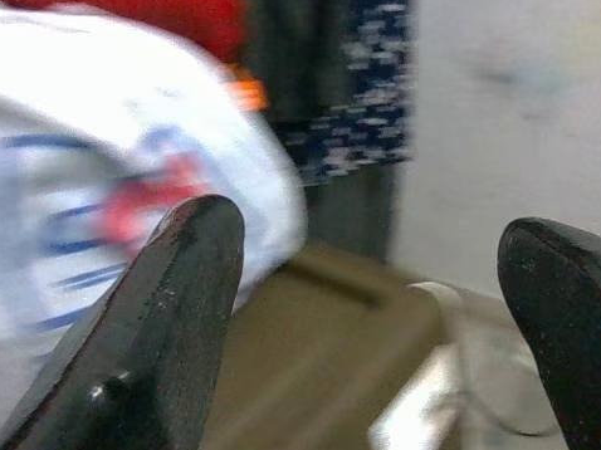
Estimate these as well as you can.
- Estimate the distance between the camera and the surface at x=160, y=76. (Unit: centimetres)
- Around 37 centimeters
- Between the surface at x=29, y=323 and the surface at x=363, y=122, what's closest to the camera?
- The surface at x=29, y=323
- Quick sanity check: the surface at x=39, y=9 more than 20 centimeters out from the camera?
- Yes
